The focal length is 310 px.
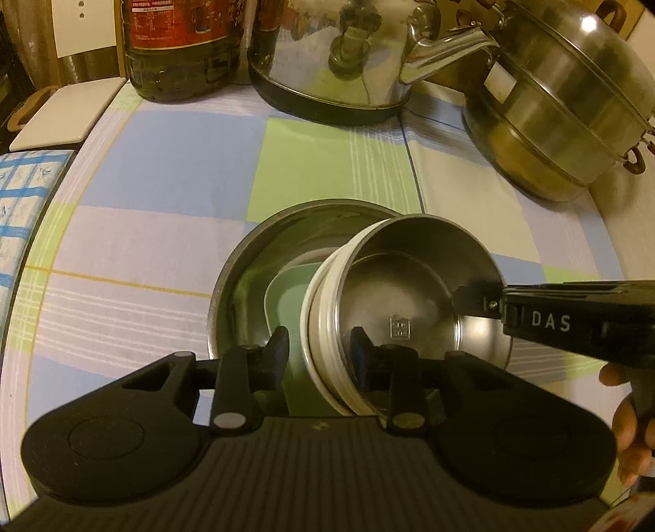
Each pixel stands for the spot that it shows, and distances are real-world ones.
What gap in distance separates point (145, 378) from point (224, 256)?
0.170 meters

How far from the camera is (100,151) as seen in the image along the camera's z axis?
0.260 metres

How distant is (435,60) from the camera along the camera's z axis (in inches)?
9.74

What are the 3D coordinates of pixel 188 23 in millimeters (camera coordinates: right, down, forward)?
(-138, -247, 227)

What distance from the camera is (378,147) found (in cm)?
34.2

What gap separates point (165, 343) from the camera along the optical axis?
0.642 ft

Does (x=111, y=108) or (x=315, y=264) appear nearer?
(x=315, y=264)

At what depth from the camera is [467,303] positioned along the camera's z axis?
0.531ft

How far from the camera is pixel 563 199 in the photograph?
341mm

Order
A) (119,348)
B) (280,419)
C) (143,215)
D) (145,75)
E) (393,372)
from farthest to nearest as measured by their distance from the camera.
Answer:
(145,75), (143,215), (119,348), (393,372), (280,419)

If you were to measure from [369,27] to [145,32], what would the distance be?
239 millimetres

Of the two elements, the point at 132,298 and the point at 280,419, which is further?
the point at 132,298

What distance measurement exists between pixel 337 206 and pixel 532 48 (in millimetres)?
309

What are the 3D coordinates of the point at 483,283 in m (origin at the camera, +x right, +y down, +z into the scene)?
(0.094, 0.014, 0.158)

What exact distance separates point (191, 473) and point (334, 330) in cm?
8.3

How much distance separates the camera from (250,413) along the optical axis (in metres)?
0.063

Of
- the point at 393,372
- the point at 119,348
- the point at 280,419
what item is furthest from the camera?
the point at 119,348

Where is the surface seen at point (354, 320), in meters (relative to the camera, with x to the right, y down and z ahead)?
(0.020, 0.036, 0.174)

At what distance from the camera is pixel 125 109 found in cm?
29.6

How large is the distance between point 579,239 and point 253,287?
48.8cm

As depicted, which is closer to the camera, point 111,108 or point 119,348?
point 119,348

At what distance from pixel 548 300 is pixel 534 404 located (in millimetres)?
62

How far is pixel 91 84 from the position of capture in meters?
0.807
